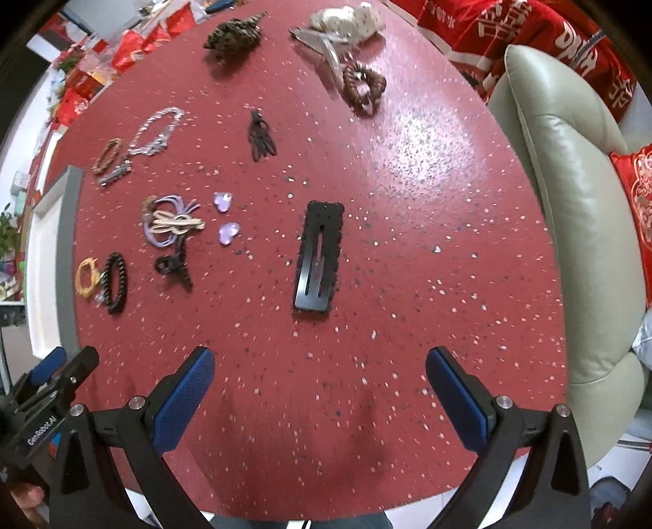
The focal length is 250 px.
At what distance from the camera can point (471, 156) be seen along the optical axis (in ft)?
0.568

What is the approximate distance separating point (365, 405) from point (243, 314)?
11.9cm

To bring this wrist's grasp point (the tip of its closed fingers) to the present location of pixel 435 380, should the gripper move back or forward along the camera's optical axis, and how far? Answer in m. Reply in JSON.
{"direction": "back", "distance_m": 0.034}

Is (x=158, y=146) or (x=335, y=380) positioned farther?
(x=158, y=146)

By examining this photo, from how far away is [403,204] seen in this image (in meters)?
0.178

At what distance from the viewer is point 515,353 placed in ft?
0.524

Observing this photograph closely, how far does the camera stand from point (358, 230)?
18.1 cm

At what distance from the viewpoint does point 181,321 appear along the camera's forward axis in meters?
0.195

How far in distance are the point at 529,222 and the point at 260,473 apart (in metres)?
0.342

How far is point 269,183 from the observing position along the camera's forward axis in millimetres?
192

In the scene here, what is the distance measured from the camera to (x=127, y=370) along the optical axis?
0.201 meters

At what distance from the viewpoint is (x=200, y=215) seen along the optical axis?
0.198 metres

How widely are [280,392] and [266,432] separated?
0.143 ft

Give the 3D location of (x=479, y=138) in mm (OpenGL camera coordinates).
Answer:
(150, 131, -173)

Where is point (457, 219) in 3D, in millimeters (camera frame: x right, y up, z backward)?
(108, 46, -173)

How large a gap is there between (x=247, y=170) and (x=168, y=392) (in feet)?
0.599

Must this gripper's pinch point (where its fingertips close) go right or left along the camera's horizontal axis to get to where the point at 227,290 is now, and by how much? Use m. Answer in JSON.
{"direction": "left", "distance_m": 0.074}

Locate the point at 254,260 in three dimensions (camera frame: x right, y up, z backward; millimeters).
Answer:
(-51, 14, -189)

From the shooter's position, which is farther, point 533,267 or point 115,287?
point 115,287

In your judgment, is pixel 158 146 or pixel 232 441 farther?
pixel 158 146

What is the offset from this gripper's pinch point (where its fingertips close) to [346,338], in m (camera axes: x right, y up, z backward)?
(0.019, -0.008, -0.049)

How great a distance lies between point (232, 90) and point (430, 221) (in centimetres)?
24.4

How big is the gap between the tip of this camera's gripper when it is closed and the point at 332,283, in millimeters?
58

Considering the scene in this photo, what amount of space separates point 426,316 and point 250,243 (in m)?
0.146

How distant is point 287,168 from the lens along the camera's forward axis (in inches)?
7.52
